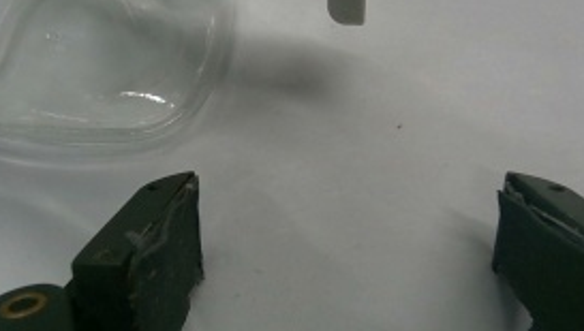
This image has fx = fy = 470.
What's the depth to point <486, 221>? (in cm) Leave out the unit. 11.0
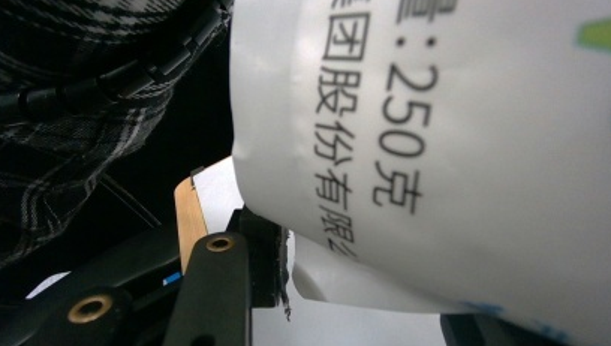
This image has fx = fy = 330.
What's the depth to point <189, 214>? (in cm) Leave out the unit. 39.0
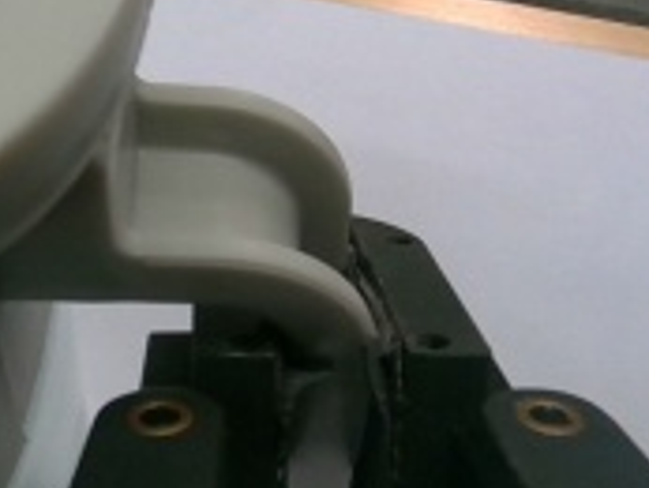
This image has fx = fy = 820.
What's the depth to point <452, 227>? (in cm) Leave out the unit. 20.5
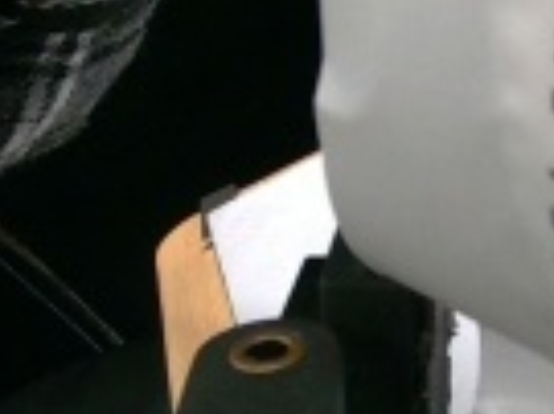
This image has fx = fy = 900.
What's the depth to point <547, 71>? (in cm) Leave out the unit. 5.5
